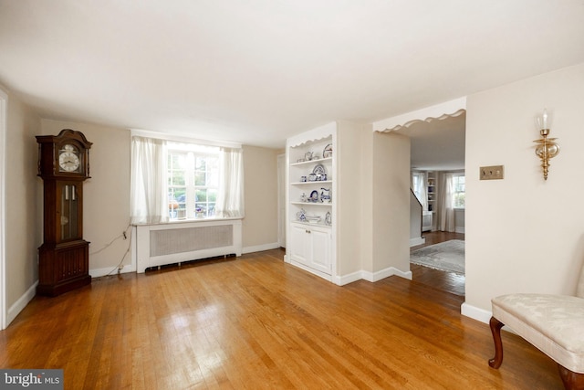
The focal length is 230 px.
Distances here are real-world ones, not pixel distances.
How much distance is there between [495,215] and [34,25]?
3879 millimetres

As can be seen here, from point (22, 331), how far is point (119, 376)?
1399 mm

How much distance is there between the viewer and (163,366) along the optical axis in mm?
1739

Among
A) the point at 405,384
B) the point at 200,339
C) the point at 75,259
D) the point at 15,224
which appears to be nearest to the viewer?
the point at 405,384

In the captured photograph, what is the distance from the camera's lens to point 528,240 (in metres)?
2.09

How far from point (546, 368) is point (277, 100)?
3.21 meters

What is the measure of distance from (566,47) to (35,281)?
18.9 ft

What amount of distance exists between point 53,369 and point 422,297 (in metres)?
3.62

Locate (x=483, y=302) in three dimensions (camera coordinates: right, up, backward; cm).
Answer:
(196, -110, -237)

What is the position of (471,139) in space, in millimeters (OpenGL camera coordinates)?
(1894, 588, -2441)

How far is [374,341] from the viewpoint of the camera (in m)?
2.04

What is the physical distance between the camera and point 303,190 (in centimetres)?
457

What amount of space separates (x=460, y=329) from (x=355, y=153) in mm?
2402

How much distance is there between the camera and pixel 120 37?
1.50 meters

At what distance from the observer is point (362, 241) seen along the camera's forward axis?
11.8 ft

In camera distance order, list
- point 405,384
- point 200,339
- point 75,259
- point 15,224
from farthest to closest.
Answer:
point 75,259 → point 15,224 → point 200,339 → point 405,384

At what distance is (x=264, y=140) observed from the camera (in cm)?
453

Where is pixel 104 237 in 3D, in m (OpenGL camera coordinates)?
(-2.95, -0.67, -3.63)

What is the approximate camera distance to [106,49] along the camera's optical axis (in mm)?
1639

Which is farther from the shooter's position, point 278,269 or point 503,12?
point 278,269

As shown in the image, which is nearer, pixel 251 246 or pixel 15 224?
pixel 15 224

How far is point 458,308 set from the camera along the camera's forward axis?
2629 millimetres

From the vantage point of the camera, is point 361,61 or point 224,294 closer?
point 361,61
